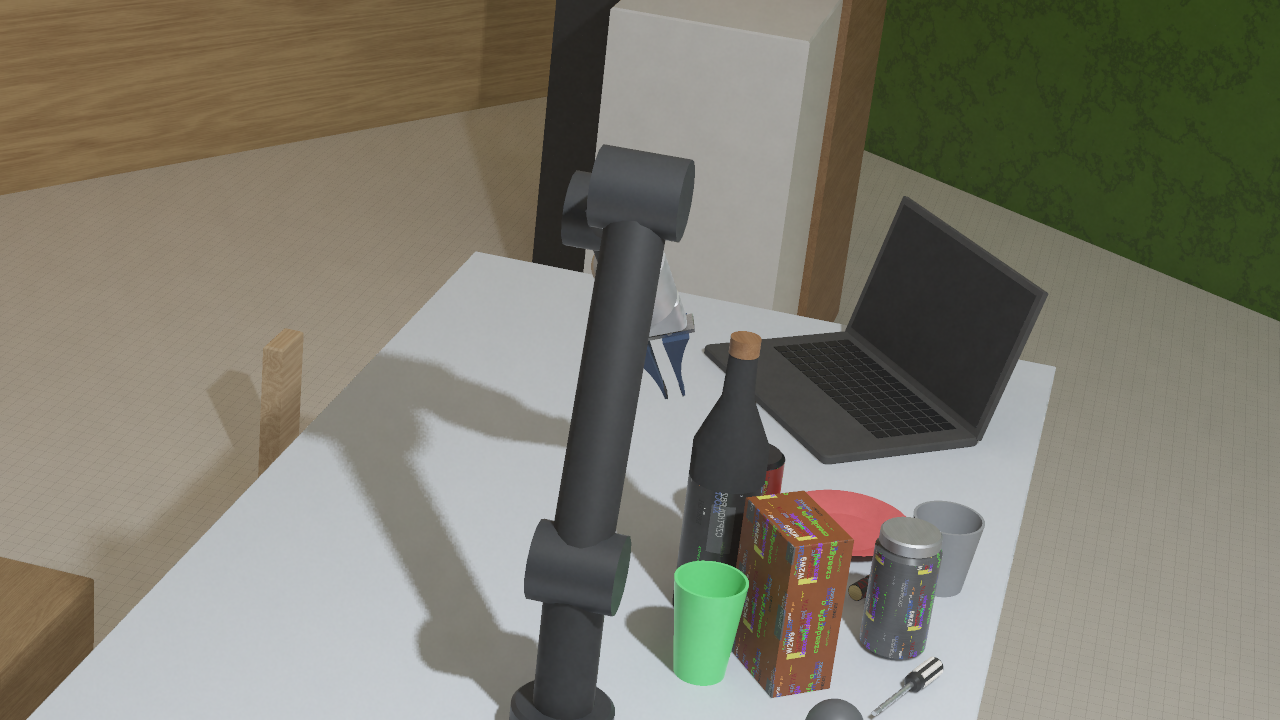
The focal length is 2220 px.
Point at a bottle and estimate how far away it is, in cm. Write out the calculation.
Location: (725, 462)
Edge pixels: (715, 561), (746, 331)
Size in pixels = √((746 − 715)² + (561 − 331)²) = 232 px
Actual size ≈ 23.6 cm
Depth = focal length × actual size / size in pixels = 2220 × 23.6 / 232 = 225.8 cm
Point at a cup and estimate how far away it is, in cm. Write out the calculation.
Location: (706, 619)
Edge pixels: (710, 684), (711, 561)
Size in pixels = √((711 − 710)² + (684 − 561)²) = 123 px
Actual size ≈ 11.7 cm
Depth = focal length × actual size / size in pixels = 2220 × 11.7 / 123 = 211.2 cm
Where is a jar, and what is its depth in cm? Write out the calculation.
Location: (901, 588)
Edge pixels: (889, 658), (914, 518)
Size in pixels = √((914 − 889)² + (658 − 518)²) = 142 px
Actual size ≈ 14.1 cm
Depth = focal length × actual size / size in pixels = 2220 × 14.1 / 142 = 220.4 cm
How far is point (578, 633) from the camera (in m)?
1.946
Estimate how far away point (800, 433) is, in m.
2.623
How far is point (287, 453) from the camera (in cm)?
246.5
